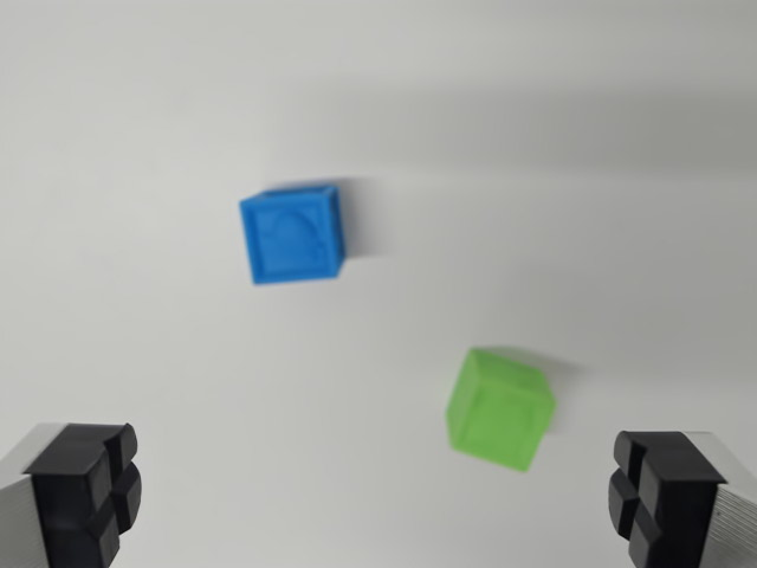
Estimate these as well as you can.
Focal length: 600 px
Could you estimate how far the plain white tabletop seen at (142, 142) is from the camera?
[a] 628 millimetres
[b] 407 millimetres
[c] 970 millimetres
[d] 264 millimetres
b
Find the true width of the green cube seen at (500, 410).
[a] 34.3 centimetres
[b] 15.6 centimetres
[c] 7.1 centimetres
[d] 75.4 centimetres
c
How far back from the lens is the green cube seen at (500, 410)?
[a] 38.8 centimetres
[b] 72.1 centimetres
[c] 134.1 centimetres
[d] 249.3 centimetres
a
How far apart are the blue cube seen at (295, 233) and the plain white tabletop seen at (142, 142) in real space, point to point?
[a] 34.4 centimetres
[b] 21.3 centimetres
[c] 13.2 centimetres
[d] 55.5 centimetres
c
